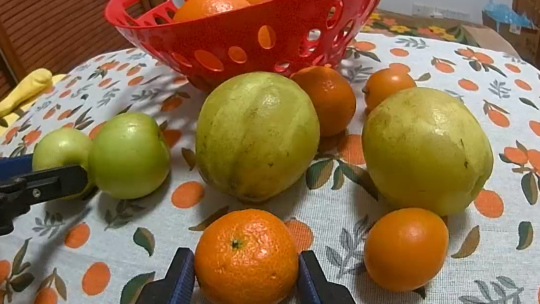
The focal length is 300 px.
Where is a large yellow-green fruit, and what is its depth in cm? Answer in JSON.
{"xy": [259, 131], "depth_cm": 12.7}
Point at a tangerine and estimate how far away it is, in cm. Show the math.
Pixel: (245, 255)
Edges: (195, 269), (297, 253)
Size in the image = sqrt((297 - 195)^2 + (269 - 253)^2) = 103 px
True size: about 4.0 cm
Distance from the camera = focal length * true size / size in the image = 300 * 4.0 / 103 = 11.7 cm
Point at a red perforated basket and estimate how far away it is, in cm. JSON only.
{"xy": [286, 35], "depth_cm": 15.4}
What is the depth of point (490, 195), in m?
0.13
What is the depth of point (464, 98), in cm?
19.0
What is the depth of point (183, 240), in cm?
15.6
